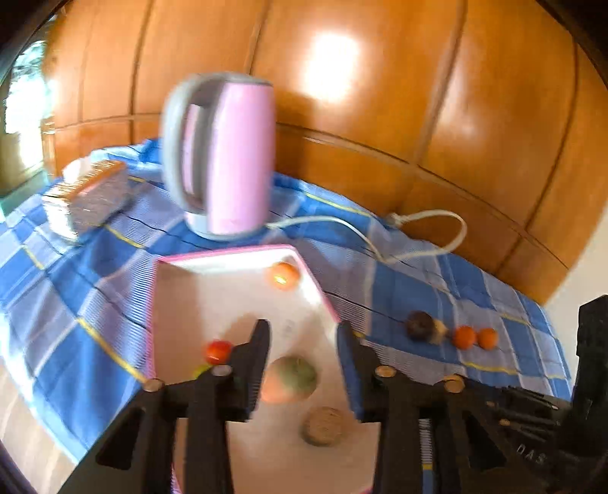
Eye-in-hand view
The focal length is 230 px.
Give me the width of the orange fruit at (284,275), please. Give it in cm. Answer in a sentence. The real-world width of the orange fruit at (284,275) is close to 3.6 centimetres.
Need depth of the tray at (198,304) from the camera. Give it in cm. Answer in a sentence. The depth of the tray at (198,304) is 24.5 centimetres.
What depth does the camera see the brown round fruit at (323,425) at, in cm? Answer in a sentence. Along the camera's viewing axis, the brown round fruit at (323,425) is 15.2 centimetres out.
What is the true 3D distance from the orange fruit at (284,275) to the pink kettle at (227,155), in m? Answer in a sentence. The Euclidean distance from the orange fruit at (284,275) to the pink kettle at (227,155) measures 0.166 metres.
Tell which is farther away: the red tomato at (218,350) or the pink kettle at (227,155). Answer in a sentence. For the red tomato at (218,350) versus the pink kettle at (227,155), the deeper object is the pink kettle.
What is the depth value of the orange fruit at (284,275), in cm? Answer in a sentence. The z-distance from the camera to the orange fruit at (284,275) is 27.8 centimetres.
